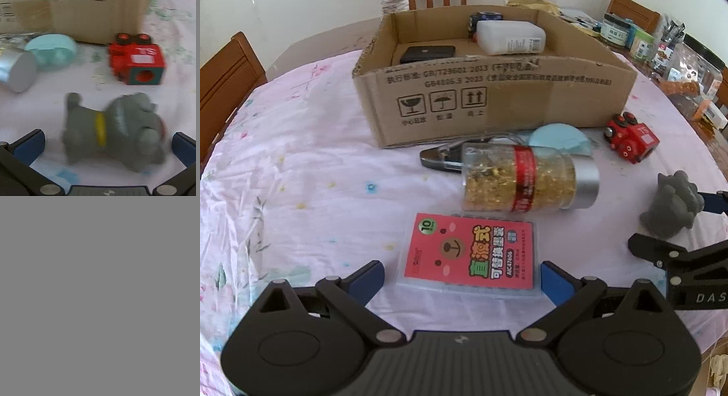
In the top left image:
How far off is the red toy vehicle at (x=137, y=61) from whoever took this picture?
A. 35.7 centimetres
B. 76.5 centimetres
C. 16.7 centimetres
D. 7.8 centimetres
C. 16.7 centimetres
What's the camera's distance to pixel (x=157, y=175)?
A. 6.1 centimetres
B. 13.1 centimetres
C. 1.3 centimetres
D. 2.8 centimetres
B. 13.1 centimetres
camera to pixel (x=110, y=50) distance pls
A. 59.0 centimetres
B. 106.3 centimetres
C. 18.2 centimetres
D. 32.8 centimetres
C. 18.2 centimetres
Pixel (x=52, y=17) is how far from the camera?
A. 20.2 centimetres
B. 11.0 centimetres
A. 20.2 centimetres
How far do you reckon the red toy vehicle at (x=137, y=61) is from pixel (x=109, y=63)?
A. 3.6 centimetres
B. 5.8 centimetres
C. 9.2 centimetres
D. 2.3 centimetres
A. 3.6 centimetres
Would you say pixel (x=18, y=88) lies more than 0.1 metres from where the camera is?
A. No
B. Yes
B. Yes
